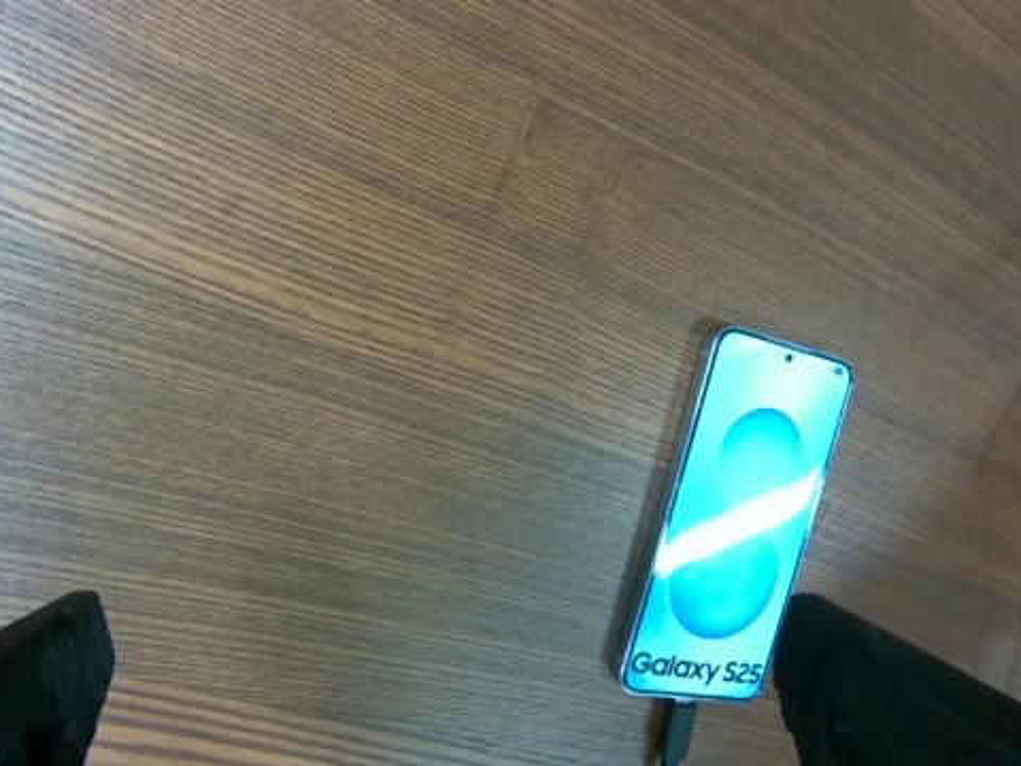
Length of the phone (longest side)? Looks like 145 millimetres.
